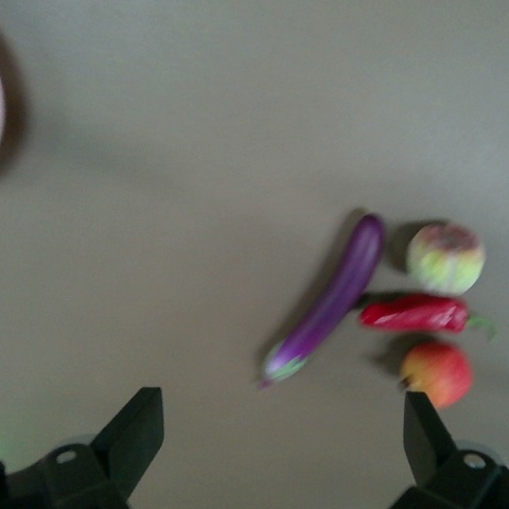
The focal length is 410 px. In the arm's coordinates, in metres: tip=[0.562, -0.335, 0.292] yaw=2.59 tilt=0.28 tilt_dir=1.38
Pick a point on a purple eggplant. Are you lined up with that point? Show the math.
Purple eggplant: at (362, 257)
Going straight down, the gripper lands at: (270, 222)
Error right in the image ~ 0.091 m
Error up in the image ~ -0.029 m
Image right, in the arm's axes = (cos(yaw), sin(yaw)) = (cos(2.59), sin(2.59)) = (-0.852, 0.524)
Image up, in the arm's axes = (-sin(yaw), cos(yaw)) = (-0.524, -0.852)
Move = error right * image right + error up * image up = 0.091 * (-0.852, 0.524) + (-0.029) * (-0.524, -0.852) = (-0.062, 0.072) m
Target = tip + move = (0.562, -0.335) + (-0.062, 0.072) = (0.500, -0.263) m
Length of the move = sqrt((-0.062)**2 + 0.072**2) = 0.095 m
Lined up (within 0.02 m)? 0.095 >= 0.02, so no
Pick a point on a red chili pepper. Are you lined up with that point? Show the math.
Red chili pepper: at (414, 312)
Going straight down, the gripper lands at: (270, 222)
Error right in the image ~ 0.151 m
Error up in the image ~ -0.098 m
Image right, in the arm's axes = (cos(yaw), sin(yaw)) = (cos(2.59), sin(2.59)) = (-0.852, 0.524)
Image up, in the arm's axes = (-sin(yaw), cos(yaw)) = (-0.524, -0.852)
Move = error right * image right + error up * image up = 0.151 * (-0.852, 0.524) + (-0.098) * (-0.524, -0.852) = (-0.077, 0.163) m
Target = tip + move = (0.562, -0.335) + (-0.077, 0.163) = (0.485, -0.172) m
Length of the move = sqrt((-0.077)**2 + 0.163**2) = 0.180 m
Lined up (within 0.02 m)? 0.180 >= 0.02, so no
